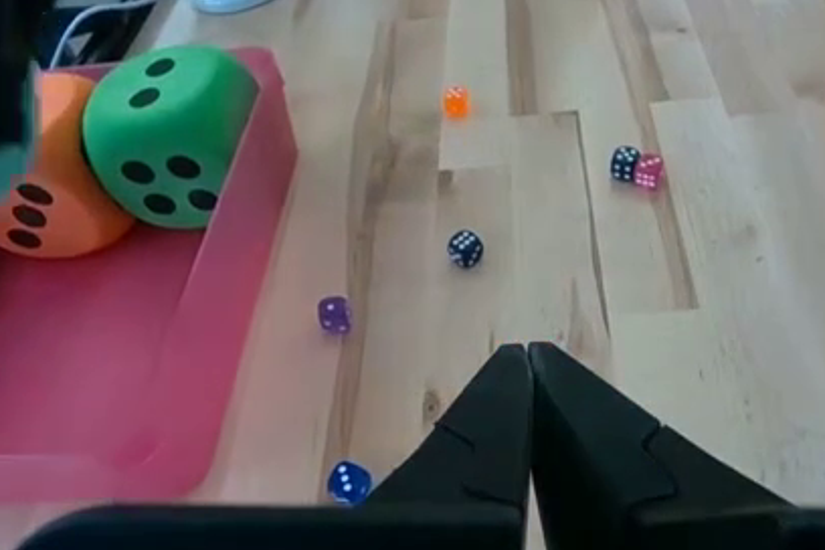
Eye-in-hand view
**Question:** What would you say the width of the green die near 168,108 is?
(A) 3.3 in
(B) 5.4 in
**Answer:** A

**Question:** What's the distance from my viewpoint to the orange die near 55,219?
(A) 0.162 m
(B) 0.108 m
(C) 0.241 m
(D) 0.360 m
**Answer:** D

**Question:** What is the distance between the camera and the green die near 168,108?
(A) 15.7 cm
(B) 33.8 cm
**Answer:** B

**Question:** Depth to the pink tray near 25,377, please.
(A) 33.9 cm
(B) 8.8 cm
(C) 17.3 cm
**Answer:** A

